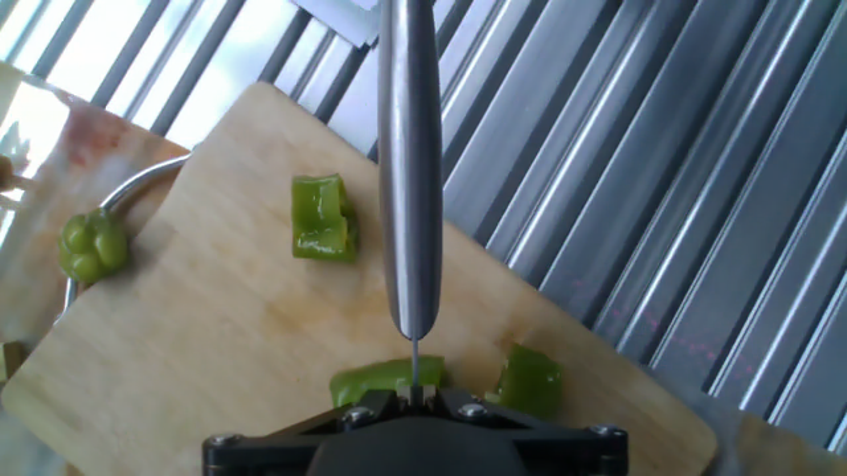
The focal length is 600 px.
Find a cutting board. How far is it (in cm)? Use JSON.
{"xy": [199, 348], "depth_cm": 33.4}
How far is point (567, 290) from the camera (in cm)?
35.2
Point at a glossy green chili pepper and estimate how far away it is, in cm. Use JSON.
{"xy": [93, 237], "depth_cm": 31.7}
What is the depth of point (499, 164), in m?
0.356
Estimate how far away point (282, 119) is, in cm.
33.7
